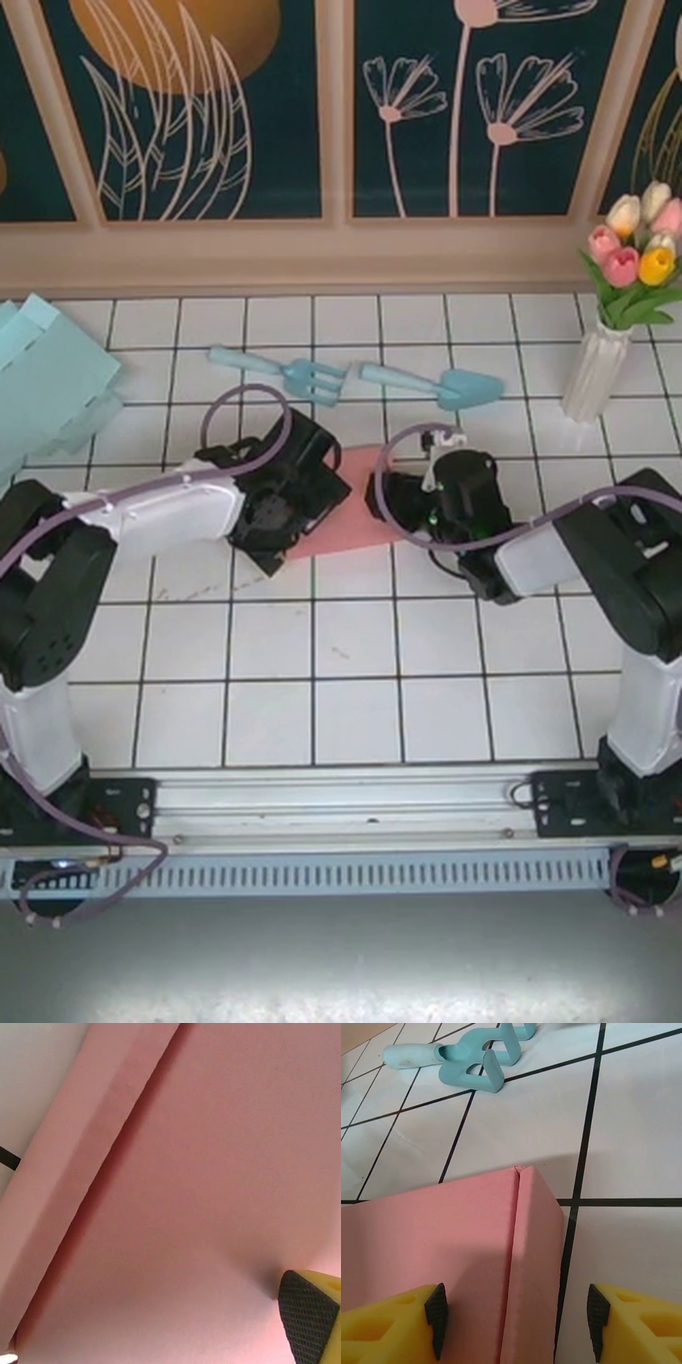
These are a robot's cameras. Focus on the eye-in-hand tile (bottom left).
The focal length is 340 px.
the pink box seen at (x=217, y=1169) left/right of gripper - right
